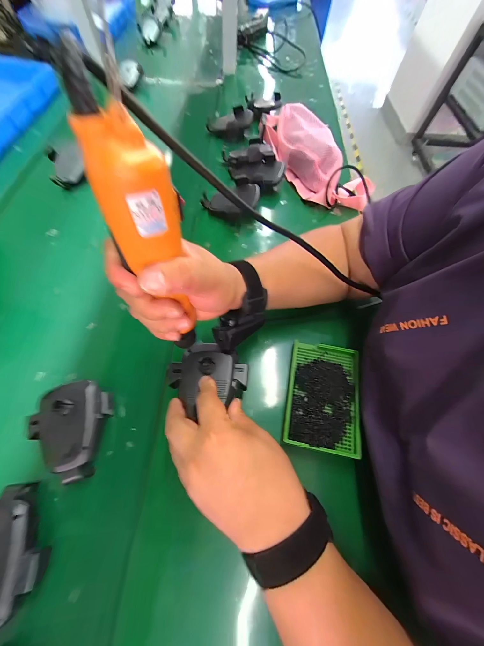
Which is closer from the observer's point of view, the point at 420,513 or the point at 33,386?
the point at 420,513

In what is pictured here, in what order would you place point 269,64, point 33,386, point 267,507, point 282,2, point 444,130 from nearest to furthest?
point 267,507
point 33,386
point 269,64
point 282,2
point 444,130

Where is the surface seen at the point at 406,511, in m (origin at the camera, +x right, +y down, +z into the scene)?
(0.139, 0.159, 0.202)

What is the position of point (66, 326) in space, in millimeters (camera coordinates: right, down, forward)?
(-396, 8, 538)

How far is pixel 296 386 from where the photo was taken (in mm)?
324

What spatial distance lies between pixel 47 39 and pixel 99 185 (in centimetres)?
127.9

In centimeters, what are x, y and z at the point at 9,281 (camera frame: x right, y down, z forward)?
(-46.1, -8.1, 47.3)

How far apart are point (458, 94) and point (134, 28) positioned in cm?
166.4

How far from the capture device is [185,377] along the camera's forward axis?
28.8cm

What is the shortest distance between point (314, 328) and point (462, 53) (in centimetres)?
218.2

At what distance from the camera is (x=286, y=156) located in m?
0.52

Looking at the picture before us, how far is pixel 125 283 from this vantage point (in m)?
0.17

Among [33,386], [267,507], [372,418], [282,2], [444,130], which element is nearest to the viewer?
[267,507]

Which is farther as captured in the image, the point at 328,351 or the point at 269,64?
the point at 269,64

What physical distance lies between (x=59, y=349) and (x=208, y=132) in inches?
25.22

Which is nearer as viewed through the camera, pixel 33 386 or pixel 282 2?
pixel 33 386

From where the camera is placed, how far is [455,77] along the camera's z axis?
57.99 inches

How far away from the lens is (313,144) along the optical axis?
1.625ft

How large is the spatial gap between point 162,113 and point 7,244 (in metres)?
0.70

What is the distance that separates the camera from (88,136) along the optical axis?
107 millimetres

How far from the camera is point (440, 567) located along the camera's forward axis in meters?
0.16

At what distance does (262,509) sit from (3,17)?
4.829 ft

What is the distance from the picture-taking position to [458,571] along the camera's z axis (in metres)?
0.15
